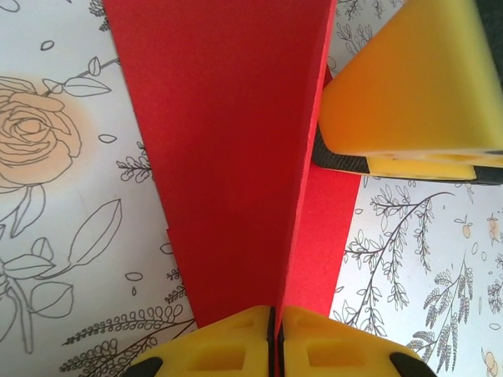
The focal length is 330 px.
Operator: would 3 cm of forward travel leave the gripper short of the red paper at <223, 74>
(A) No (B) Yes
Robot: (B) Yes
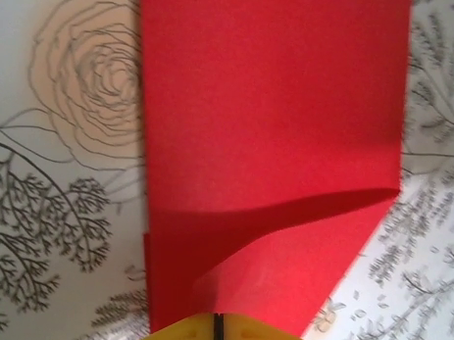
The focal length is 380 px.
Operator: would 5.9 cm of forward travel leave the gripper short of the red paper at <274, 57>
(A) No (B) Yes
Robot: (A) No
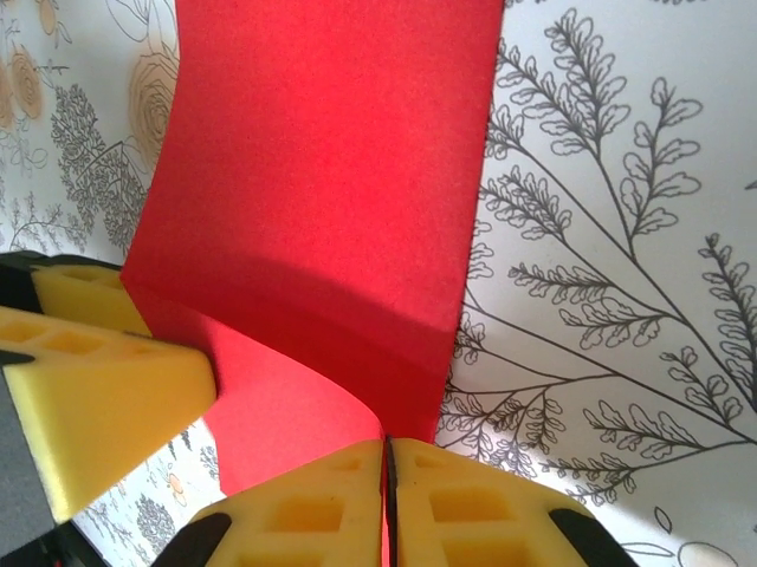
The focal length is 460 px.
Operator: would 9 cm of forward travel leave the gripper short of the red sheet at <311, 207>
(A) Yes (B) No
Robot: (B) No
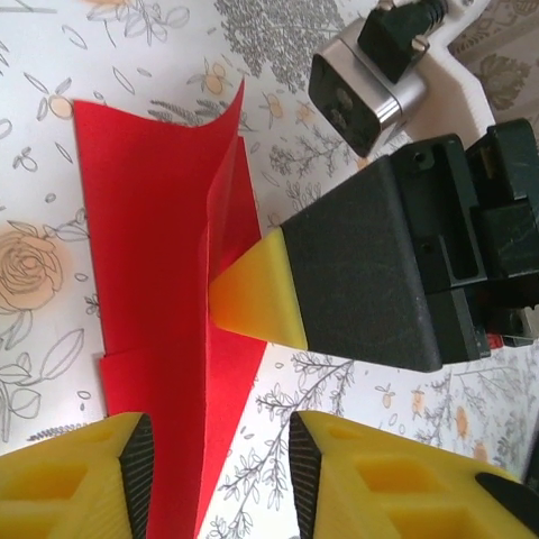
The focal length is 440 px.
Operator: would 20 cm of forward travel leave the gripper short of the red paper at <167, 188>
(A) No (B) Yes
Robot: (A) No
